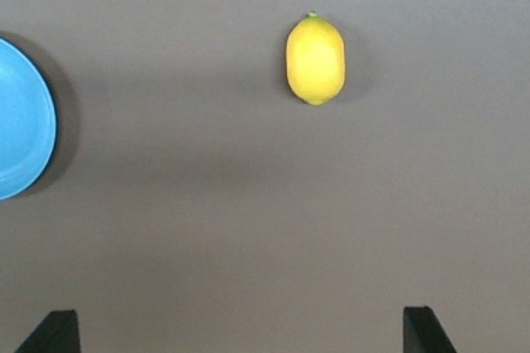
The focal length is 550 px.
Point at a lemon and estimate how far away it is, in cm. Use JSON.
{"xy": [314, 49], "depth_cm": 53.5}
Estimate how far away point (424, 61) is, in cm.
58.4
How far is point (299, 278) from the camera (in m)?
0.645
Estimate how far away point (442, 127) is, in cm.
59.7
